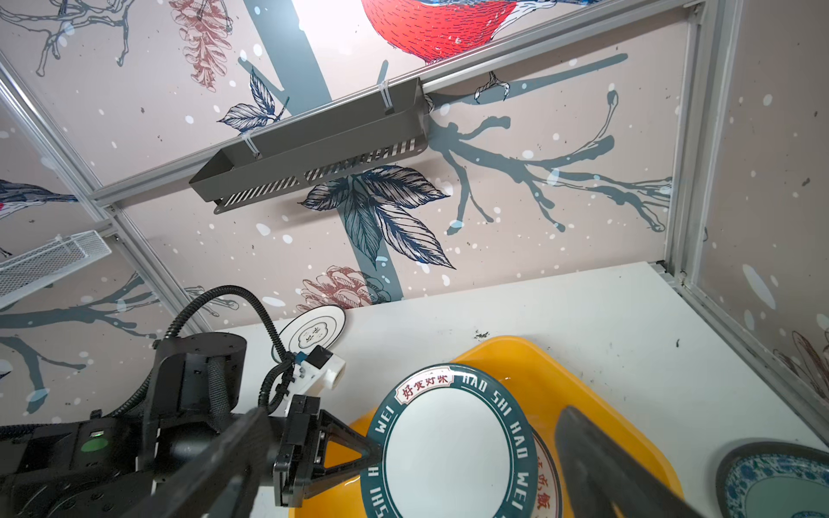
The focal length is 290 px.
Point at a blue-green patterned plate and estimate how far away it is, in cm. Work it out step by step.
Position in the image: (450, 427)
Opposite edges: (374, 440), (534, 440)
Size in pixels = 534 − 374 = 160 px
Physical size ≈ 17.0 cm
Distance from the camera = focal length × physical size / size in pixels = 290 × 17.0 / 160 = 30.8 cm
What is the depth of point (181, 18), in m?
0.512
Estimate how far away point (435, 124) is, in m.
0.541
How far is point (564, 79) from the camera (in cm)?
47.5
